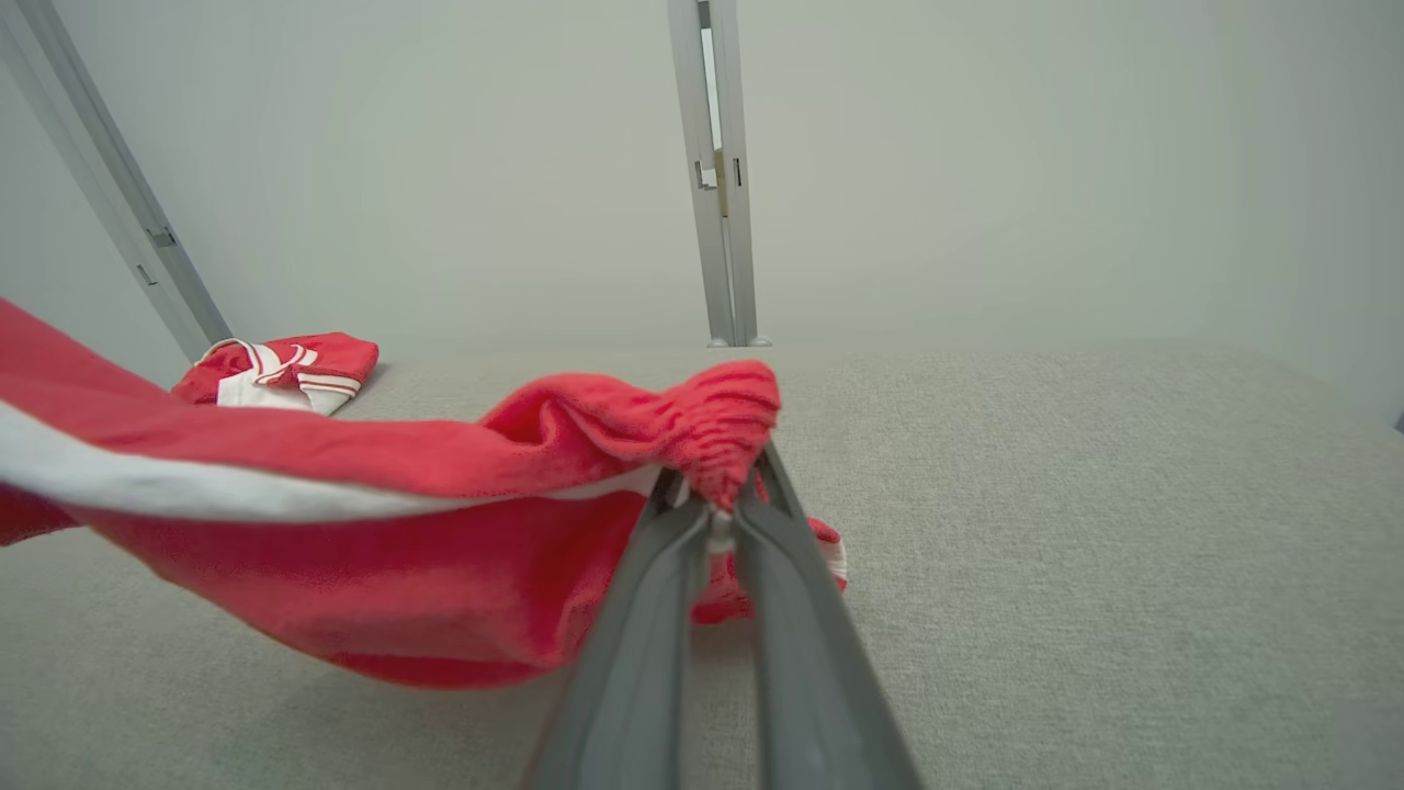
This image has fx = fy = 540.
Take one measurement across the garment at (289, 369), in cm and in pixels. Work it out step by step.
Real size ~ 17.4 cm
Edge pixels: (198, 362), (367, 376)
Size in the image = sqrt((367 - 198)**2 + (376 - 362)**2) = 170 px
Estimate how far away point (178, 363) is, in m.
0.924
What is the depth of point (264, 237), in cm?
91.9
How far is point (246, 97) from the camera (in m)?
0.794
